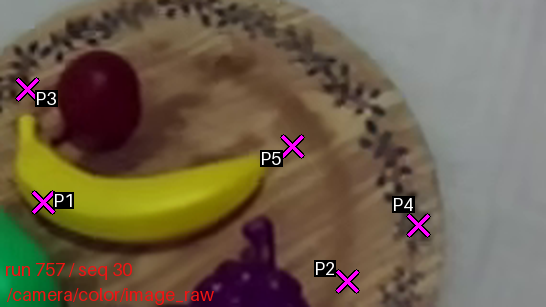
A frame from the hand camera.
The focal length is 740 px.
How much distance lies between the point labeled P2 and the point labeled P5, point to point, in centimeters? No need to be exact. 9 centimetres
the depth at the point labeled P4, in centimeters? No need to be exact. 41 centimetres
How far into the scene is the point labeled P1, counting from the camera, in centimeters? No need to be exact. 41 centimetres
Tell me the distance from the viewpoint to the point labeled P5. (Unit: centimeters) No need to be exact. 44 centimetres
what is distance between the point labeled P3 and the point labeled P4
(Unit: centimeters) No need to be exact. 26 centimetres
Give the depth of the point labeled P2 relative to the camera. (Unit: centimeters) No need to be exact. 40 centimetres
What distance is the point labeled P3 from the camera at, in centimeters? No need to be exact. 47 centimetres
